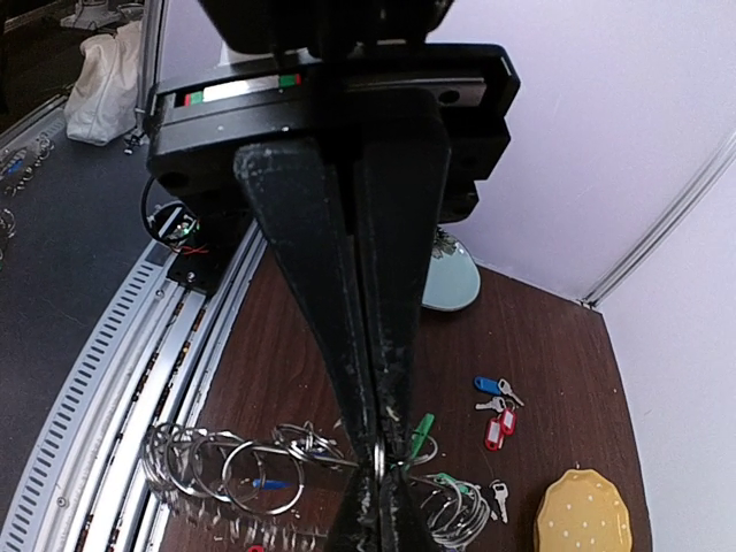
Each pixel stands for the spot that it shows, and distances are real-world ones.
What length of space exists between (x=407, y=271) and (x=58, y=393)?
43.1 centimetres

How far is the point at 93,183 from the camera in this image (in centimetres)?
50.0

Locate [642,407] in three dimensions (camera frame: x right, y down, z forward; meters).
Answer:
(0.502, 0.251, 0.579)

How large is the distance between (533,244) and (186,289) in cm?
63.2

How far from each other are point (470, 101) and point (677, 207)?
2.554 feet

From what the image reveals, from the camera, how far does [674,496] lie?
1.409ft

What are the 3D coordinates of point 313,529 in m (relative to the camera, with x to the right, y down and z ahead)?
(-0.060, 0.258, 0.331)

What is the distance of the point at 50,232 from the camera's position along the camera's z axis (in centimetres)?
41.8

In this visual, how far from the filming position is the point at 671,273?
61.3 cm

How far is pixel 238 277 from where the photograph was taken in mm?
501

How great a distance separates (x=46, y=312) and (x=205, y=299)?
211 mm

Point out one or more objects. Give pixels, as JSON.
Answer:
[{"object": "keyring", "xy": [225, 468]}]

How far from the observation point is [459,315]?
0.602 meters

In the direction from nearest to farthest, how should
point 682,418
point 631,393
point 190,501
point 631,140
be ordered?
point 190,501 → point 682,418 → point 631,140 → point 631,393

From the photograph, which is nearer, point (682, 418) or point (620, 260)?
point (682, 418)

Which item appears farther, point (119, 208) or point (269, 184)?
point (119, 208)

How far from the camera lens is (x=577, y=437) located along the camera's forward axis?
0.519 meters

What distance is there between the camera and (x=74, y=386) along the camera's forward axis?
0.323 metres
